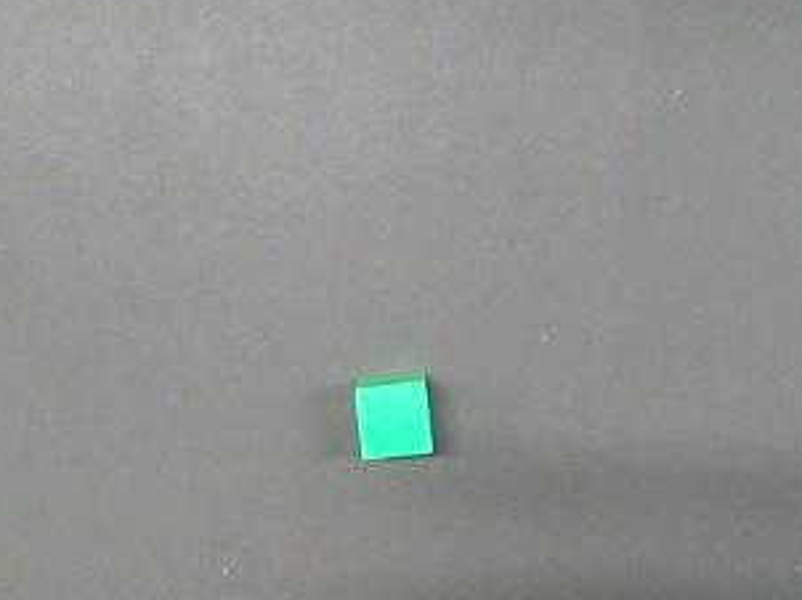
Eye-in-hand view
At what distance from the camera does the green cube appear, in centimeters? 51.0 cm from the camera.
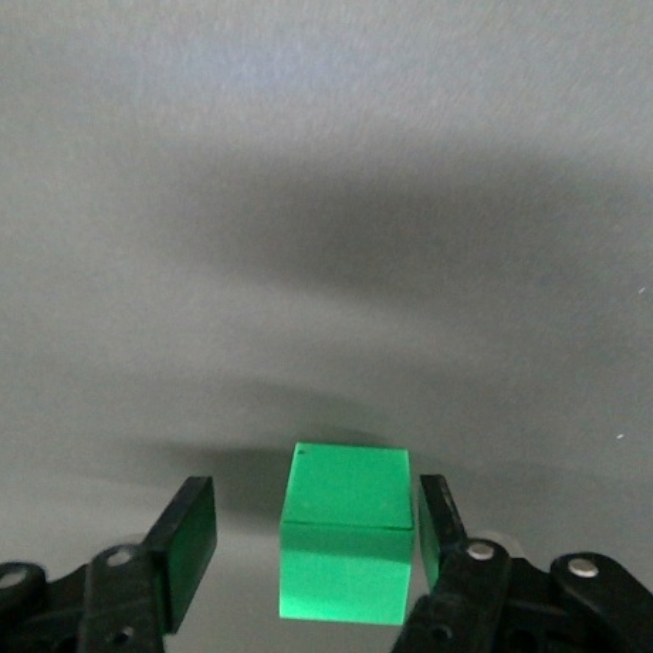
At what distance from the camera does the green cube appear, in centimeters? 13.5 cm from the camera.
